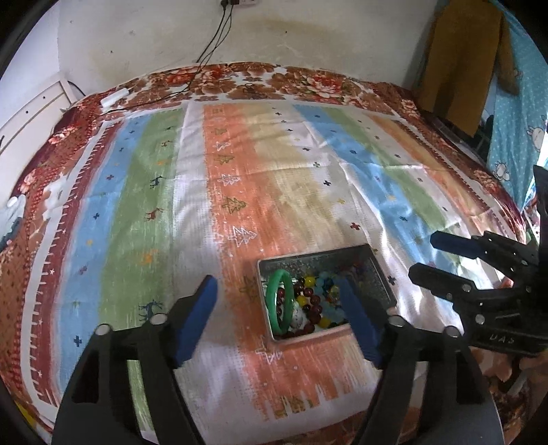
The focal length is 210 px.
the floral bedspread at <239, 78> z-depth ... 0.752m
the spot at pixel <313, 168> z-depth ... 0.430m
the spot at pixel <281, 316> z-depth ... 0.238m
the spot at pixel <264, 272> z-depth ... 0.215m
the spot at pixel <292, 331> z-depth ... 0.226m
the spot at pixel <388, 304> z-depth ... 0.199m
